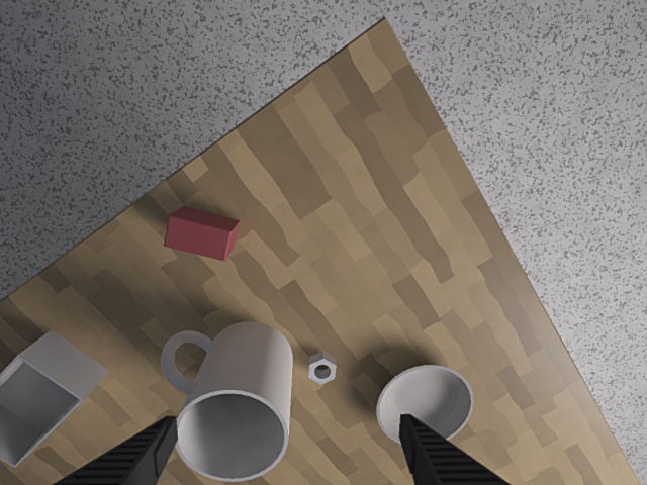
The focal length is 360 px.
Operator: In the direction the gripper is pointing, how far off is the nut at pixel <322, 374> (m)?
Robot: 0.189 metres
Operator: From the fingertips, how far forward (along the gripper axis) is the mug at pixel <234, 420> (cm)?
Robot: 15.3 centimetres
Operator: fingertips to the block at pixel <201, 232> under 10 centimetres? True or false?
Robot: False
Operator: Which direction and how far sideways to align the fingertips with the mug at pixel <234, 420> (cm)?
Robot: 6.4 centimetres left
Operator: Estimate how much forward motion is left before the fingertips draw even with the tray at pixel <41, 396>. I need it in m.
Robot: 0.186 metres
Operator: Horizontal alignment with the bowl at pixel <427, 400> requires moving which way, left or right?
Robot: Right
